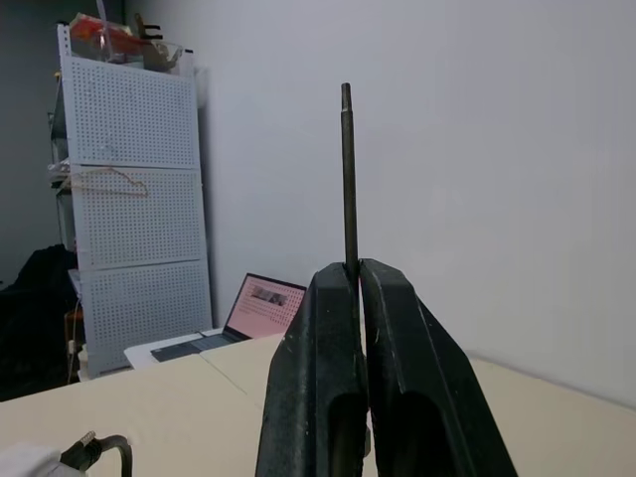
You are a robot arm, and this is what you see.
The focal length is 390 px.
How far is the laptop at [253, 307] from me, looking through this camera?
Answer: Approx. 1.206 meters
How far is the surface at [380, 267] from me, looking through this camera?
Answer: Approx. 0.089 meters
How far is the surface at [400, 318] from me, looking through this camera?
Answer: Approx. 0.070 meters
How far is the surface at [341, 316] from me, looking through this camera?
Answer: Approx. 0.072 meters
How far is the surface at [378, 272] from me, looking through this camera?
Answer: Approx. 0.085 meters
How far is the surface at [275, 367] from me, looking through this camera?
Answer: Approx. 0.068 meters
